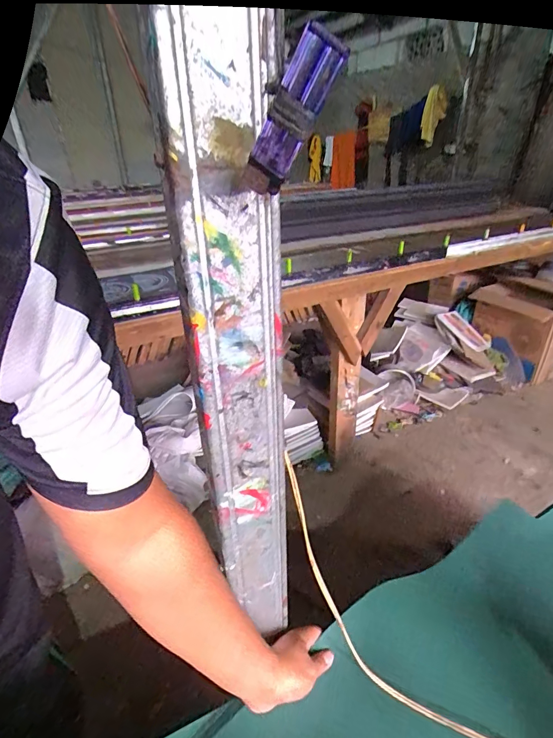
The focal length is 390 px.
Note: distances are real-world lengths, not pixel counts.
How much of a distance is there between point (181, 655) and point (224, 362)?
32.3cm

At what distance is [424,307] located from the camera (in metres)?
2.047

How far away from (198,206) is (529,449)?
154.1 centimetres

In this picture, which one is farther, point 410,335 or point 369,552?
point 410,335

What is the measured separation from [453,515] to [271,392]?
48.32 inches

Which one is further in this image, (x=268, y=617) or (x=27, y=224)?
(x=268, y=617)

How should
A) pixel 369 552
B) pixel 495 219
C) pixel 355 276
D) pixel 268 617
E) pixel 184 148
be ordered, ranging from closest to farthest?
pixel 184 148, pixel 268 617, pixel 355 276, pixel 369 552, pixel 495 219

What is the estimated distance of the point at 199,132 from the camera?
236mm

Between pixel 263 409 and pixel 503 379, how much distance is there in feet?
6.177

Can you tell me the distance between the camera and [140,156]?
0.290m

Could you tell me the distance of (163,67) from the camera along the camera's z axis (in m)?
0.215

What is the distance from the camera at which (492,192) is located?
184.2 cm

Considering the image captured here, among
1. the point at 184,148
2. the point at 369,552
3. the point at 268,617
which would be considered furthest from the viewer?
the point at 369,552

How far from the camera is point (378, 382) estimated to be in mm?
1592

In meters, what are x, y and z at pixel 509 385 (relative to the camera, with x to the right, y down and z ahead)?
(1.100, 0.079, 1.827)

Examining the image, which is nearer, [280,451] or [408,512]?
[280,451]

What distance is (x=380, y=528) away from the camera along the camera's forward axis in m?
1.360

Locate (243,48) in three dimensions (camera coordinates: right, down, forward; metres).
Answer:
(-0.019, -0.190, 0.230)

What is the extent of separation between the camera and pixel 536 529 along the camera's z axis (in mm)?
696

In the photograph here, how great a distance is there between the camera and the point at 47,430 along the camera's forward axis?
27.1 centimetres

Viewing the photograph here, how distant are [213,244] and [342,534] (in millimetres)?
1323

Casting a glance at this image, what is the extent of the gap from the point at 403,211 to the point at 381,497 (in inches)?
45.23

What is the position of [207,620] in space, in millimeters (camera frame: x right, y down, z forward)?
(-70, 254, 390)
